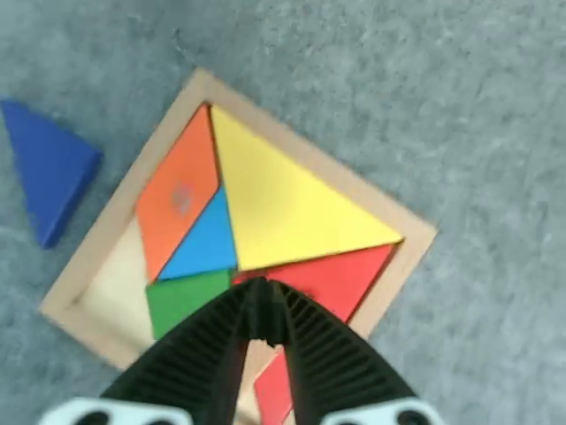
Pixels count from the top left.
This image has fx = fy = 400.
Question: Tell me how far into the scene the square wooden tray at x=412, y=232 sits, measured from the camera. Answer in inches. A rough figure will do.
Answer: The depth is 7 in.

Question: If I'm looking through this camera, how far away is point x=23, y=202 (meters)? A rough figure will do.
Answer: 0.18 m, roughly.

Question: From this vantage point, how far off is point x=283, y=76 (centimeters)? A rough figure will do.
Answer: It's roughly 18 cm from the lens.

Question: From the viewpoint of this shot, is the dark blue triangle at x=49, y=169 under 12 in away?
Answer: Yes

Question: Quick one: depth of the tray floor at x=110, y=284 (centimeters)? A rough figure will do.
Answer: Around 17 cm.

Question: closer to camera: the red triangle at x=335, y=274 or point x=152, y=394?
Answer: Point x=152, y=394, by the look of it.

